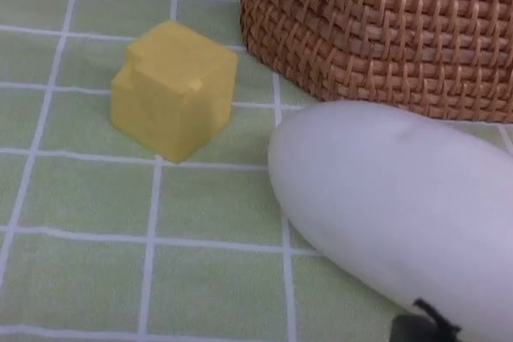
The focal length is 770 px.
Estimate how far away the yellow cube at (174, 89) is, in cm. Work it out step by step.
Actual span ~ 4.6 cm
Endpoints: (146, 146), (202, 36)
Apparent span = sqrt((202 - 146)**2 + (146 - 36)**2) = 123 px
Distance = focal length * actual span / apparent span = 770 * 4.6 / 123 = 28.8 cm
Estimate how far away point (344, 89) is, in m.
0.308
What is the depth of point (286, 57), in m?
0.322
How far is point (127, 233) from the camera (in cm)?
26.3
